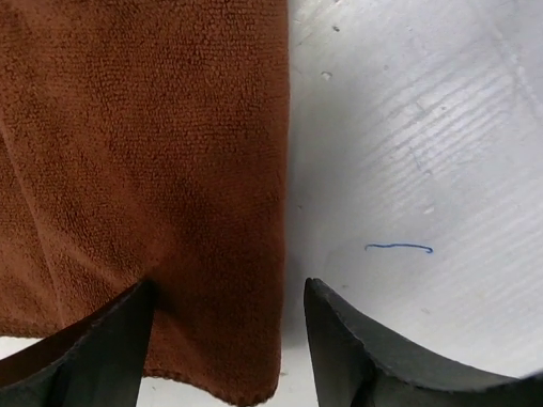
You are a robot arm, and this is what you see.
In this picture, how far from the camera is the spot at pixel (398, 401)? It's 0.061 meters away.
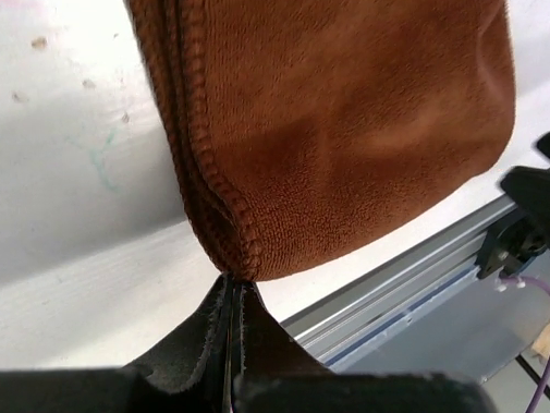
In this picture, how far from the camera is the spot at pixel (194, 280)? It's 0.192 meters away.
